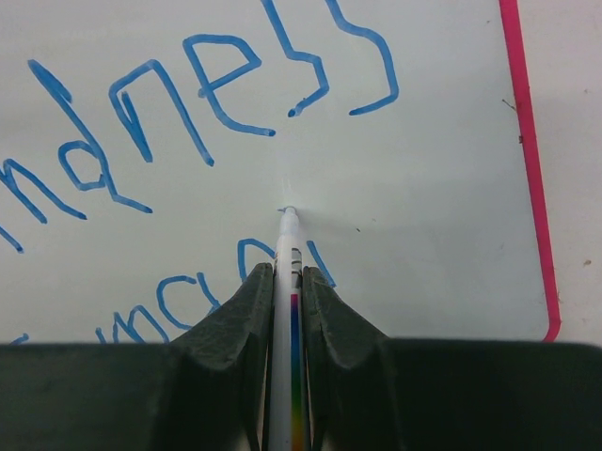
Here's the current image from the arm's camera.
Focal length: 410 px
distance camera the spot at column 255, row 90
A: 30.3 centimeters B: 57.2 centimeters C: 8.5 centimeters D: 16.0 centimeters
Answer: D
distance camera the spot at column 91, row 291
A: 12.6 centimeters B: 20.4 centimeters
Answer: B
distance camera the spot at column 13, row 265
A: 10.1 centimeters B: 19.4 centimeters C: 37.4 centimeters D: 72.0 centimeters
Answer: B
